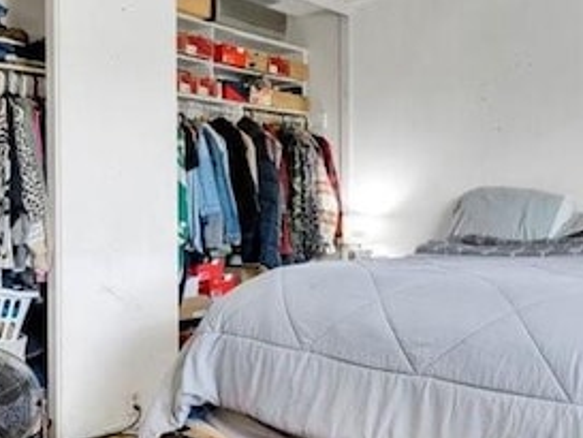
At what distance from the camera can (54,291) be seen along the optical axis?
2.87m

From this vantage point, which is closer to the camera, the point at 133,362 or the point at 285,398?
the point at 285,398

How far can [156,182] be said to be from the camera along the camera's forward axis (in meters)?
3.21

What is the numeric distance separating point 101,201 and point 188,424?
1237 millimetres

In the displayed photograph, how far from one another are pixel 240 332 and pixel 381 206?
2.40 m

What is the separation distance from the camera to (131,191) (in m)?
3.11

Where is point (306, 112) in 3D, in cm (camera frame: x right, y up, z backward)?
(11, 72, -450)

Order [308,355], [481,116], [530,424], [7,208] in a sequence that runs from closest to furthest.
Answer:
[530,424]
[308,355]
[7,208]
[481,116]

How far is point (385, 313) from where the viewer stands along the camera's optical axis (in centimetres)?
173

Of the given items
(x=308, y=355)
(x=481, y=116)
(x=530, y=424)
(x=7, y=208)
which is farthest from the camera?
(x=481, y=116)

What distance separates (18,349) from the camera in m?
2.80

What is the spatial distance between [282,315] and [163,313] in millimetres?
1431

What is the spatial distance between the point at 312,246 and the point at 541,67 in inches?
65.2

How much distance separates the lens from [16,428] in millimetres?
2535

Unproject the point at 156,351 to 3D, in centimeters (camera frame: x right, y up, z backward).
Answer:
(-64, -64, -322)

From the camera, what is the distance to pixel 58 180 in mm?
2854

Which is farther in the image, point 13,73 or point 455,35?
point 455,35

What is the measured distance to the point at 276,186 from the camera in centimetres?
378

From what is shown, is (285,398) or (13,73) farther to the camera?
(13,73)

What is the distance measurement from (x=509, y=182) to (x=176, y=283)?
1892 mm

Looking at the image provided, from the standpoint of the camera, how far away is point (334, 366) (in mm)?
1748

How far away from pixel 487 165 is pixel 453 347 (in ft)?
7.87

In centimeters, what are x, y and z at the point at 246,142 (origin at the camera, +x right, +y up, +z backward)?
(-25, 43, -378)
